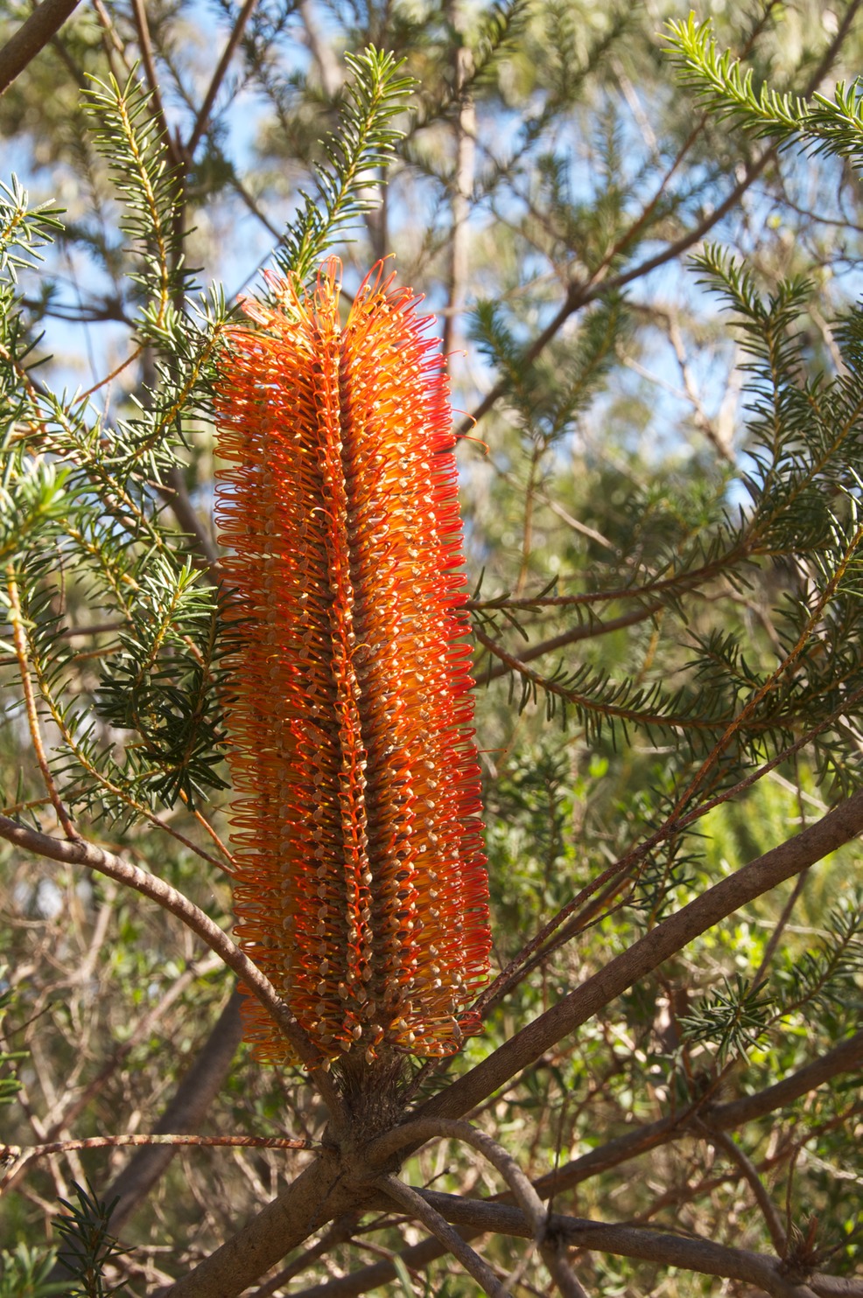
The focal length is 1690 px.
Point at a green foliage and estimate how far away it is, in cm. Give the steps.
Pixel: (143, 195)
Edges: (112, 78), (169, 345)
Span in the image = √((169 − 112)² + (345 − 78)²) = 273 px
Actual span ≈ 7.4 cm
Distance from the camera = focal length × actual span ÷ span in the image = 1690 × 7.4 ÷ 273 = 45.8 cm
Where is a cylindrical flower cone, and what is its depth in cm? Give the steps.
Pixel: (353, 676)
Edges: (326, 268), (372, 1053)
Span in the image = √((372 − 326)² + (1053 − 268)²) = 786 px
Actual span ≈ 19.5 cm
Distance from the camera = focal length × actual span ÷ span in the image = 1690 × 19.5 ÷ 786 = 41.9 cm
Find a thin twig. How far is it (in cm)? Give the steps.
Pixel: (753, 1184)
Edges: (701, 1121), (787, 1244)
Span in the image = √((787 − 701)² + (1244 − 1121)²) = 150 px
Actual span ≈ 4.3 cm
Distance from the camera = focal length × actual span ÷ span in the image = 1690 × 4.3 ÷ 150 = 48.4 cm
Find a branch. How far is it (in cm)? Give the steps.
Pixel: (179, 1114)
Edges: (112, 1231), (239, 997)
Span in the image = √((239 − 112)² + (1231 − 997)²) = 266 px
Actual span ≈ 10.2 cm
Distance from the camera = focal length × actual span ÷ span in the image = 1690 × 10.2 ÷ 266 = 64.8 cm
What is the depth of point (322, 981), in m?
0.406
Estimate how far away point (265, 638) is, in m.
0.417
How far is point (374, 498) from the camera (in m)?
0.419
